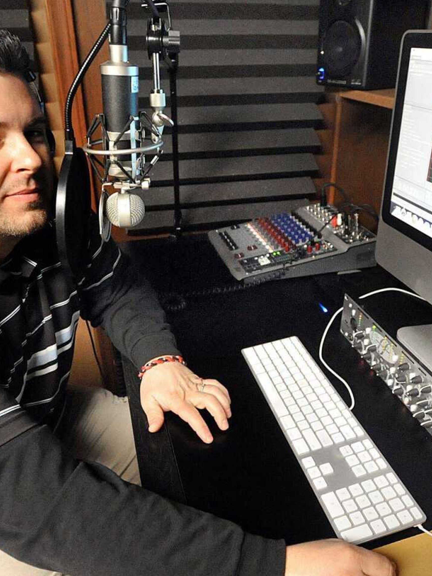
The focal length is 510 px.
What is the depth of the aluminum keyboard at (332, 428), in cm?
75.9
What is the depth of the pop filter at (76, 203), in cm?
87.6
